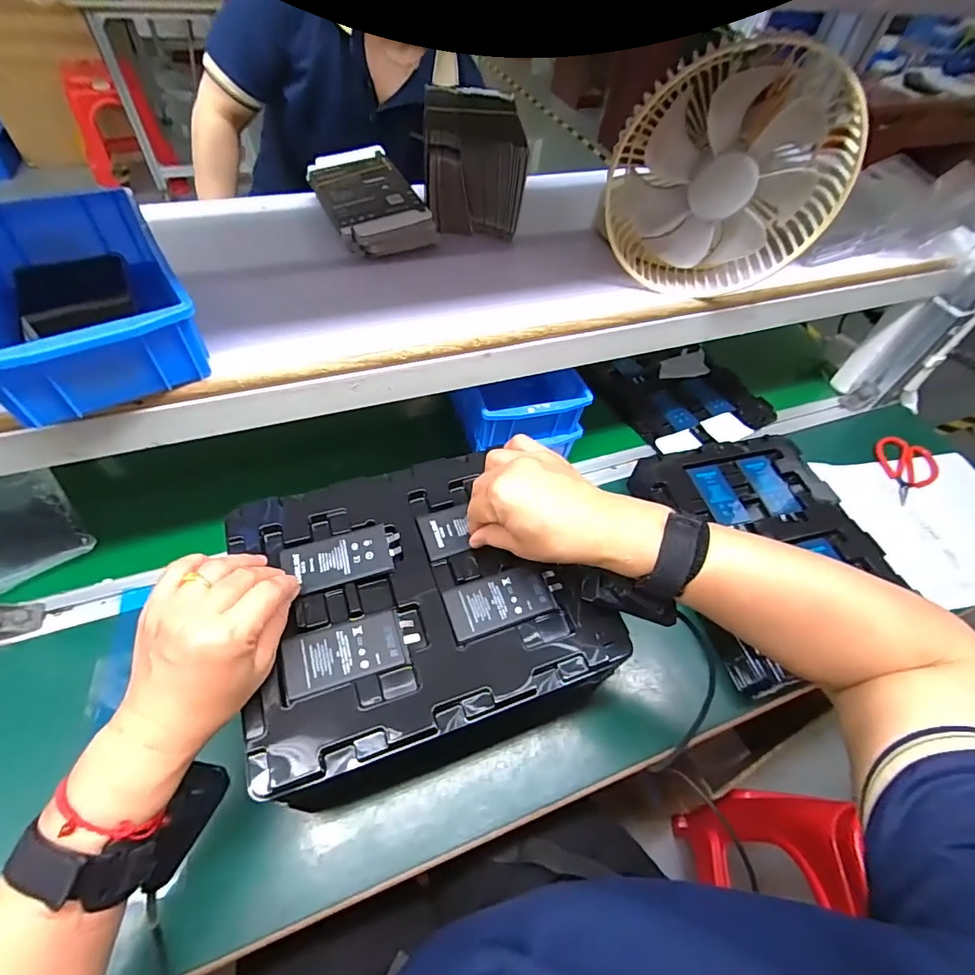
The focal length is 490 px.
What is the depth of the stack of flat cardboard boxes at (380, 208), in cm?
51.8
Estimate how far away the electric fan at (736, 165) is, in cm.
44.4
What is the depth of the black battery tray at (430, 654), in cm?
38.8
